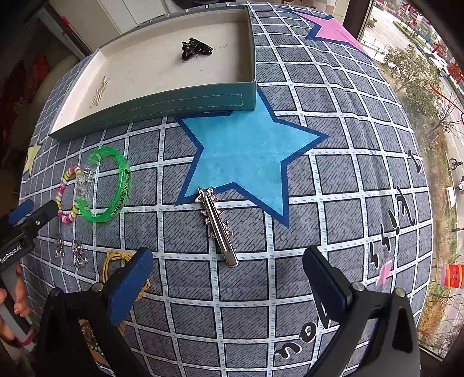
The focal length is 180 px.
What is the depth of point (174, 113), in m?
0.151
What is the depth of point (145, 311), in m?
0.126
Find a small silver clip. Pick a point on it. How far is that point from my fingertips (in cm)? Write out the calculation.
Where the fingertips would meet: at (228, 247), depth ≈ 12.9 cm
Small silver clip: at (206, 198), depth ≈ 13.0 cm
Ahead = object depth - fingertip depth = 13.0 - 12.9 = 0.1 cm
Right of the fingertips ≈ -1.6 cm
Down from the fingertips ≈ -3.6 cm
Distance = sqrt(ahead^2 + right^2 + down^2) = sqrt(0.1^2 + (-1.6)^2 + (-3.6)^2) = 3.9 cm
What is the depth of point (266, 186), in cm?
13.2
